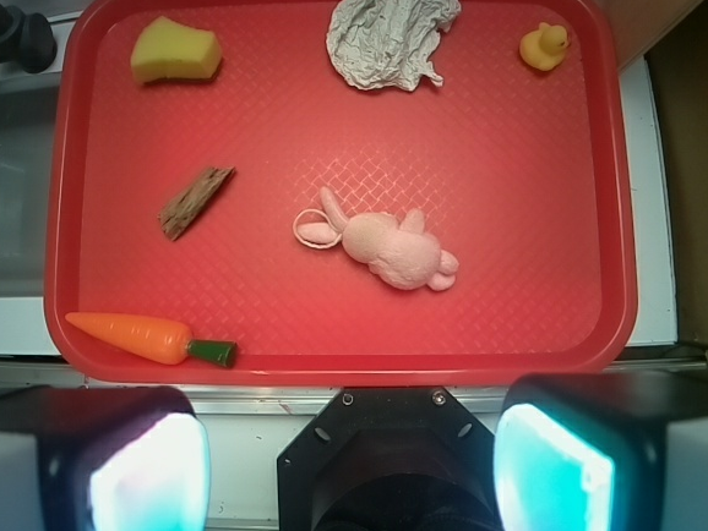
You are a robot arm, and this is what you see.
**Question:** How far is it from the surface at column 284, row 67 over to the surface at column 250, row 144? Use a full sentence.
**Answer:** The Euclidean distance from the surface at column 284, row 67 to the surface at column 250, row 144 measures 6.4cm.

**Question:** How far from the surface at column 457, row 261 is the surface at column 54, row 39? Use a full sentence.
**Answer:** From the surface at column 54, row 39 to the surface at column 457, row 261 it is 36.4cm.

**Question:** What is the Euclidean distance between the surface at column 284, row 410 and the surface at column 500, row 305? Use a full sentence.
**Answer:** The 3D distance between the surface at column 284, row 410 and the surface at column 500, row 305 comes to 16.8cm.

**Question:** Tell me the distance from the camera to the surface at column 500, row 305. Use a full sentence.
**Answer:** Looking through the camera, the surface at column 500, row 305 is about 28.7cm away.

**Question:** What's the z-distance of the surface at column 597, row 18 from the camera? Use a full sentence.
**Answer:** The estimated depth of the surface at column 597, row 18 from the camera is 29.3cm.

